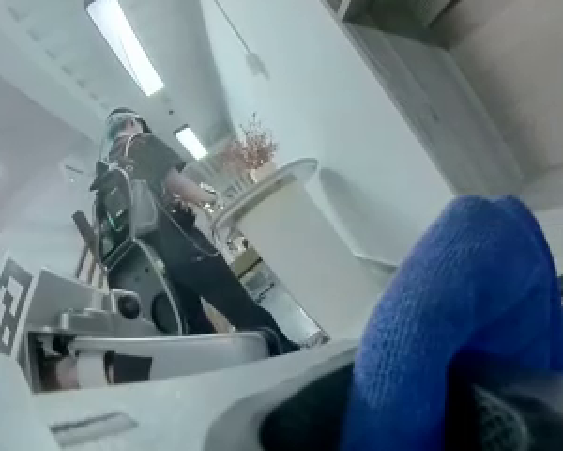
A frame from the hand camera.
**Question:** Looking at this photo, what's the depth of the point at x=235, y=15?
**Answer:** 1276 millimetres

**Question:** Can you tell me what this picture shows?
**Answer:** A tilted view of a white indoor room where a person in dark clothes stands by a pale counter, with bright ceiling lights above and a blue fabric item close to the camera.

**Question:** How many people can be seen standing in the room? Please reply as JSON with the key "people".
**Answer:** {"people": 1}

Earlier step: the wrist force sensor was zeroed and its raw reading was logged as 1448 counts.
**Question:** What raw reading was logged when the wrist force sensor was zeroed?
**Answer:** 1448 counts

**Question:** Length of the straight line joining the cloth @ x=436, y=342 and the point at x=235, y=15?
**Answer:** 1631 millimetres

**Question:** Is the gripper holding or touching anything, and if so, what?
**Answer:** It appears to be holding or touching a blue, textured piece of fabric.

